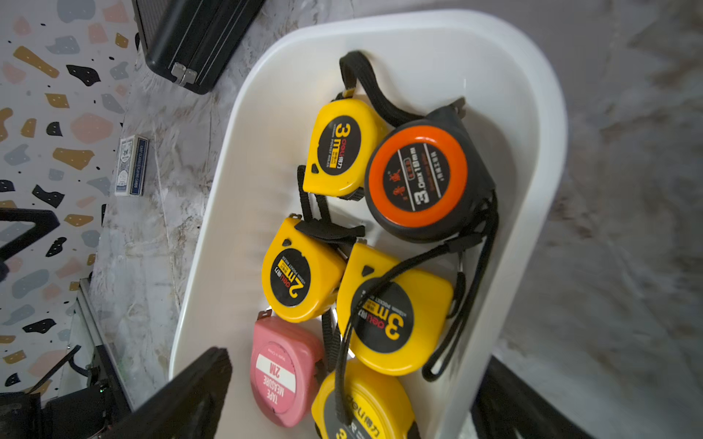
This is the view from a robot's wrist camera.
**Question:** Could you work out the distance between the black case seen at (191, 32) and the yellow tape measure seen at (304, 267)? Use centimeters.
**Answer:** 24.7 centimeters.

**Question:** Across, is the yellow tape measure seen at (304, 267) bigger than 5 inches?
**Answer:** No.

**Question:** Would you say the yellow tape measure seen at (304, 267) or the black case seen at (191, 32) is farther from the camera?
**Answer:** The black case.

